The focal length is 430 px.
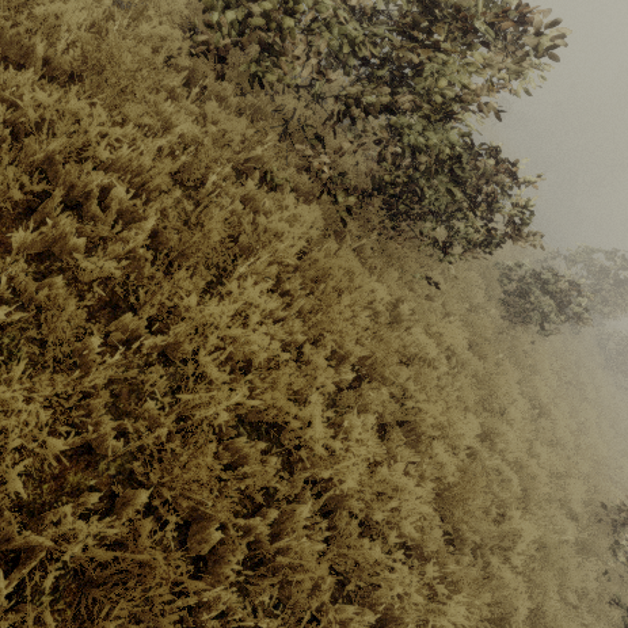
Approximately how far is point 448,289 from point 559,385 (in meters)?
6.80

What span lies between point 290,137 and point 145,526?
513 centimetres

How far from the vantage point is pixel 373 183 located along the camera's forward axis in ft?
19.7

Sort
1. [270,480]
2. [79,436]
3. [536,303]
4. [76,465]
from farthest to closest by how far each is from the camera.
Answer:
[536,303] → [270,480] → [76,465] → [79,436]

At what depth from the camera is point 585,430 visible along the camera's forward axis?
12384mm

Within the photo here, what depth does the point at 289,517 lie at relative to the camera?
3462mm

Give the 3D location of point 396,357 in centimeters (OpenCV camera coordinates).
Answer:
(106, 52, 562)

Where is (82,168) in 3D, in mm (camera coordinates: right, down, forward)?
(-1724, -1094, 3169)

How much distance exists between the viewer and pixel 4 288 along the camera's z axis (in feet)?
8.57

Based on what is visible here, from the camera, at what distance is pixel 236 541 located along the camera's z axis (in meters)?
2.97

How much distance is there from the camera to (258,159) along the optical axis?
5.01 meters

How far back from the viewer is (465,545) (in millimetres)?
5365

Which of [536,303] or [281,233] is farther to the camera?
[536,303]

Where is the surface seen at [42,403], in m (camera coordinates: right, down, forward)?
(-1.38, 0.44, 2.29)

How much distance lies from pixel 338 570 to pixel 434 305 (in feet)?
15.9

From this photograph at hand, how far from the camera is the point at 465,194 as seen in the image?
615 cm

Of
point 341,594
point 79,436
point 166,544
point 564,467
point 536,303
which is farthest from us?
point 536,303

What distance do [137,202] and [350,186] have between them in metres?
3.89

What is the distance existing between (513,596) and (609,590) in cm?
344

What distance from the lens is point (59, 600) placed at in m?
2.40

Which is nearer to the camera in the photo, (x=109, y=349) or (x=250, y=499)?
(x=109, y=349)

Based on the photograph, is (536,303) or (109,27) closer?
(109,27)

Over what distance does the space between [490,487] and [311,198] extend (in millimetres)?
4637
